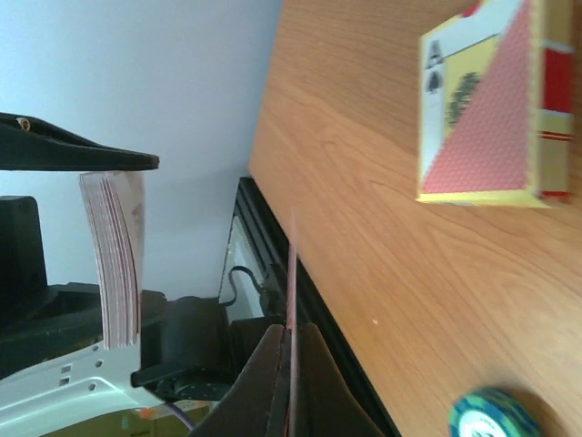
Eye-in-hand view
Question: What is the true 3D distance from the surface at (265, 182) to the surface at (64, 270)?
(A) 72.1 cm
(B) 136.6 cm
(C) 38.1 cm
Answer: (C) 38.1 cm

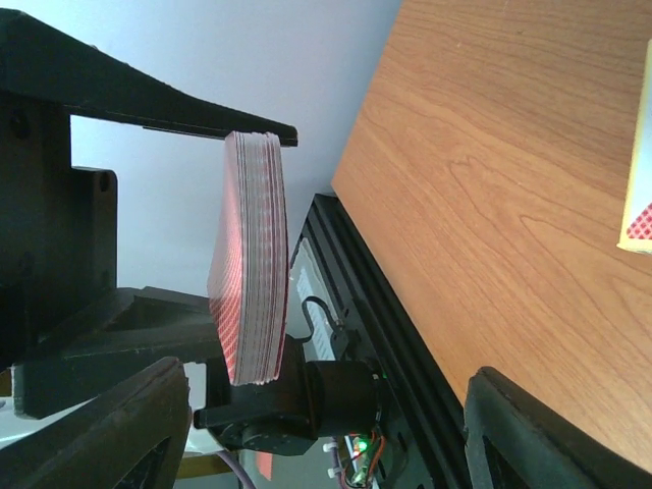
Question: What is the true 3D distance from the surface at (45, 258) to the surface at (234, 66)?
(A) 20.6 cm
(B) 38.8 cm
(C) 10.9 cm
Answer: (B) 38.8 cm

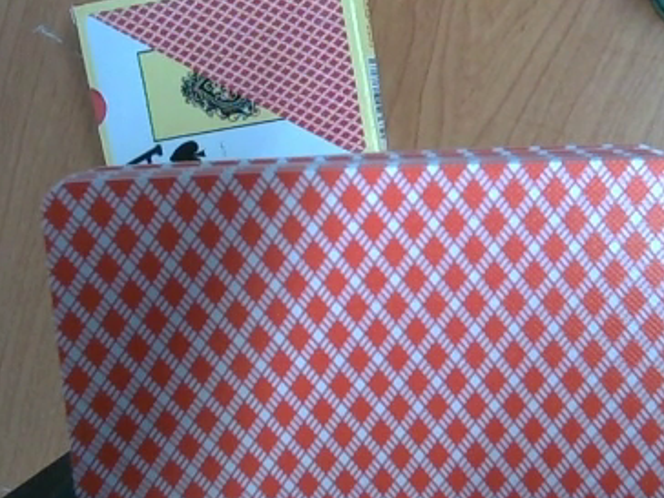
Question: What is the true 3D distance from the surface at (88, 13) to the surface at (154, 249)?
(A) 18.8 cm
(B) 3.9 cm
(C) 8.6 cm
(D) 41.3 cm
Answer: (A) 18.8 cm

